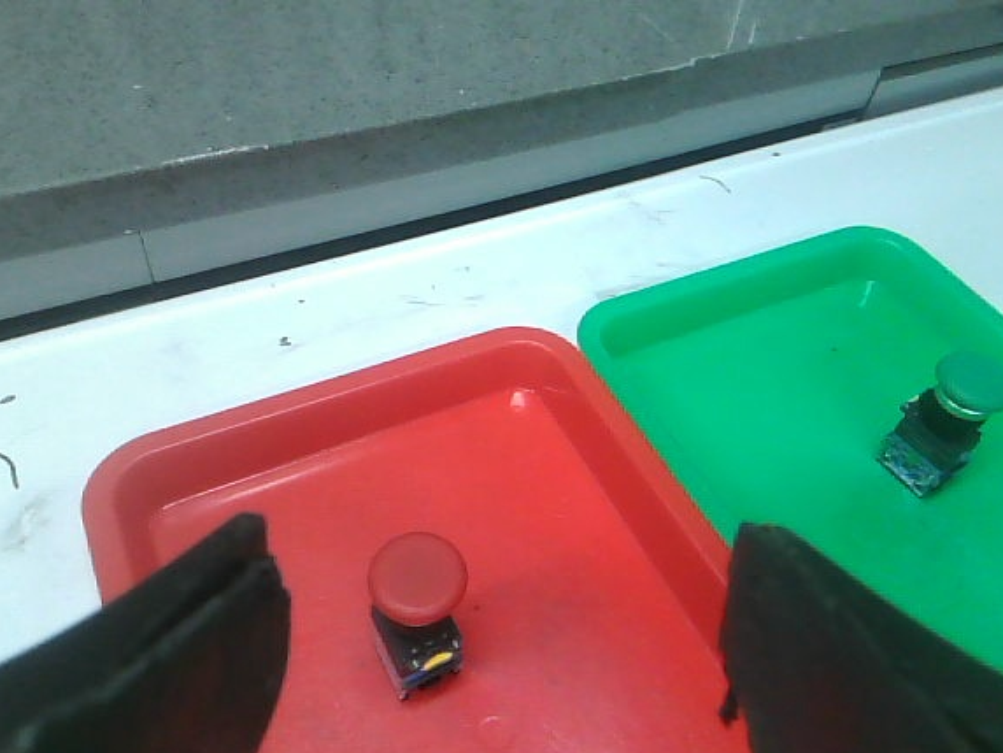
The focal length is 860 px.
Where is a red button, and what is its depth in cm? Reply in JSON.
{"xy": [416, 578], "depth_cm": 32.7}
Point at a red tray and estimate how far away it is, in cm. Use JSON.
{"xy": [576, 729], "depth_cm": 36.8}
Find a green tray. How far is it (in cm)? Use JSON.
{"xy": [767, 369], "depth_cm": 52.6}
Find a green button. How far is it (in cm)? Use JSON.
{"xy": [974, 385], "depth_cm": 42.2}
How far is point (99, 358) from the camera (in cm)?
48.7
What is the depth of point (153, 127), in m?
0.477
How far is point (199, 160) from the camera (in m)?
0.464
